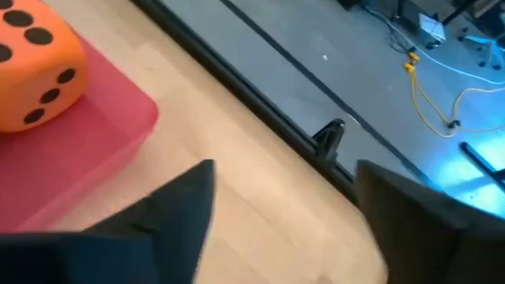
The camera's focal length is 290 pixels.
If the gripper moves right in the camera's view, relative to the big orange dice at (33, 55) is it heading away from it or toward it?
Away from it.
If the big orange dice at (33, 55) were slid right in the camera's view with the gripper held still, would the two get closer?
Yes.
